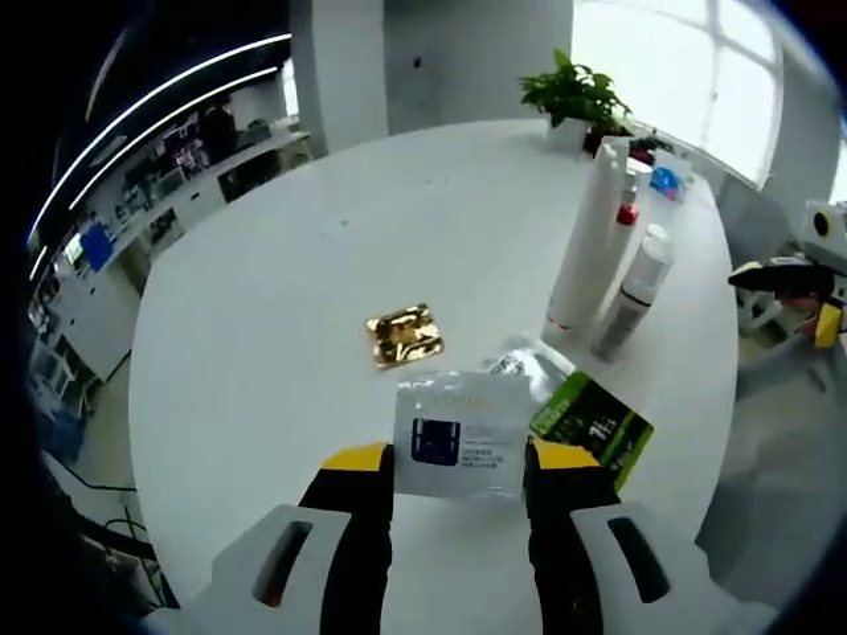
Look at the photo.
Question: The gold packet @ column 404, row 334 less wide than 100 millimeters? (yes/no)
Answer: yes

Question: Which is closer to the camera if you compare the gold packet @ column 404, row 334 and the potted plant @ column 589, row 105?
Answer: the gold packet

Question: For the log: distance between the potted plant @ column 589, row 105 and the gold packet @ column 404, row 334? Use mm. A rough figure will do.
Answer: 870 millimeters

